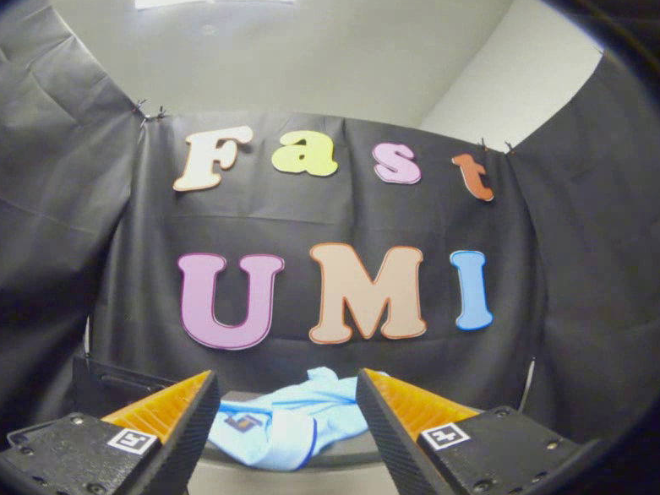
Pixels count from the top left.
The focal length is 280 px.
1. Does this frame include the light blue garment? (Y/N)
Y.
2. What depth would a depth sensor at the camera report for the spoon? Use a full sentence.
I don't see any spoon in this image.
